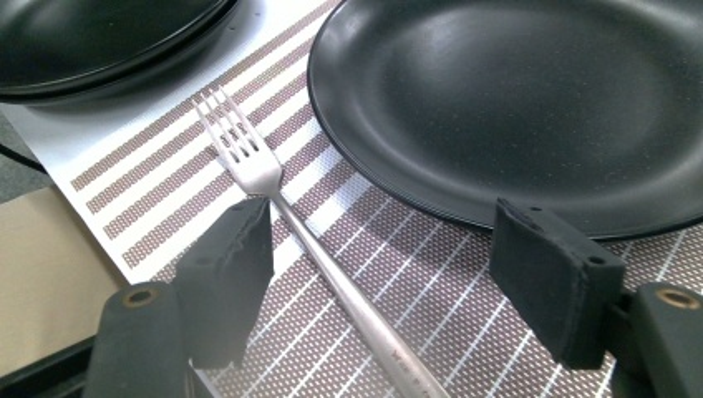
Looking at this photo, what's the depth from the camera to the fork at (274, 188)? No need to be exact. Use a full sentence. From the lens, the fork at (274, 188) is about 18 centimetres away.
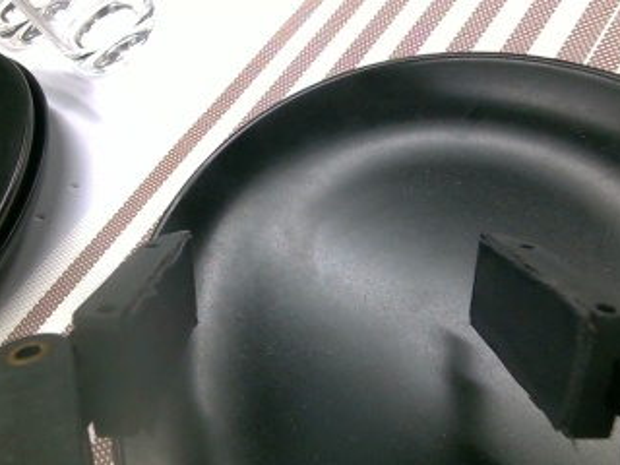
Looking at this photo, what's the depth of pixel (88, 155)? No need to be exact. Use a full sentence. From the lens, pixel (88, 155) is about 22 centimetres away.
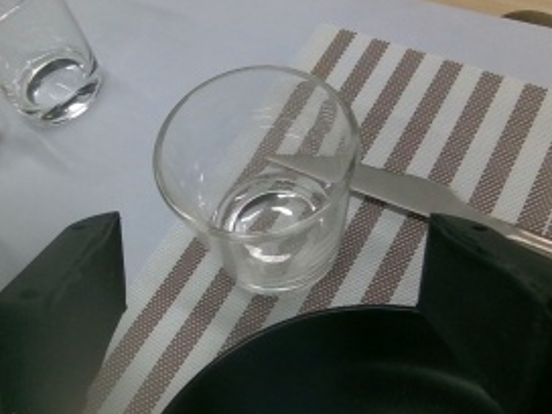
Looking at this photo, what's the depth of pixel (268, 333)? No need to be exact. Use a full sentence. From the lens, pixel (268, 333) is about 18 centimetres away.
